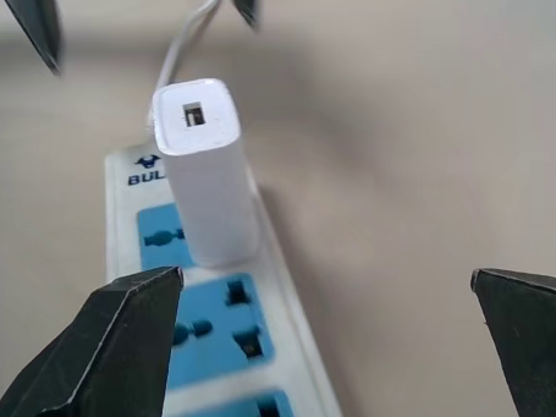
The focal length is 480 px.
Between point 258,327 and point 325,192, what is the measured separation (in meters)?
0.09

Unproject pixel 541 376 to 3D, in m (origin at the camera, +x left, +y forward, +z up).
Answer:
(-0.044, 0.077, -0.028)

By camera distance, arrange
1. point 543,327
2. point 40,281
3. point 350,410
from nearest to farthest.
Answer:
point 543,327 < point 350,410 < point 40,281

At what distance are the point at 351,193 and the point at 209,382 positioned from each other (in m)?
0.12

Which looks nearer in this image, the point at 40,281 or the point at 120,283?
the point at 120,283

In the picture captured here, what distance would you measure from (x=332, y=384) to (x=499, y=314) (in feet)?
0.23

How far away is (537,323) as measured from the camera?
7.9 centimetres

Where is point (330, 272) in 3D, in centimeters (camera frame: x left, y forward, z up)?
(-2.0, 18.4, -2.4)

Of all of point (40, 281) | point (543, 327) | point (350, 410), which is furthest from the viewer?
point (40, 281)

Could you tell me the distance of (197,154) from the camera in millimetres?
138

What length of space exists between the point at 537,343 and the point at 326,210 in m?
0.14

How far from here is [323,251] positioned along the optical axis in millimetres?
193

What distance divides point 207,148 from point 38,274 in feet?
0.37

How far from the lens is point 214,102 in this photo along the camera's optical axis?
0.15 m

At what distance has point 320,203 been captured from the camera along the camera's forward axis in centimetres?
21.4

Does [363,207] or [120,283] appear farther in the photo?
[363,207]

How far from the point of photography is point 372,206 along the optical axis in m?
0.21

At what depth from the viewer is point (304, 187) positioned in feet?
0.73

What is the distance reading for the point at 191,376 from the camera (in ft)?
0.45

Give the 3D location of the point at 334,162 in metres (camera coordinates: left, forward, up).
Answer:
(-0.028, 0.237, 0.023)

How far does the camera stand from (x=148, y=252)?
0.17 metres
